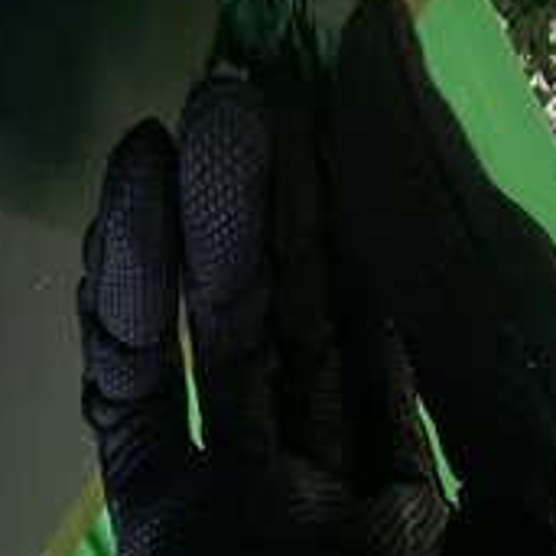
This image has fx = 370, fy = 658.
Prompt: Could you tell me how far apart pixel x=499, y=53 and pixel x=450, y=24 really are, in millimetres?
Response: 173

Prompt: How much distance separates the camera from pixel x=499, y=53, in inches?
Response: 47.8

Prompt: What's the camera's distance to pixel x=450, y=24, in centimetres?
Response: 123.9

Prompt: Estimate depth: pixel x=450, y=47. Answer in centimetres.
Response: 123.6

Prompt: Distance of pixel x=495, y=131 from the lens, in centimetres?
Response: 121.1

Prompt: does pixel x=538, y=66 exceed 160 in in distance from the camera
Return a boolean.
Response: False

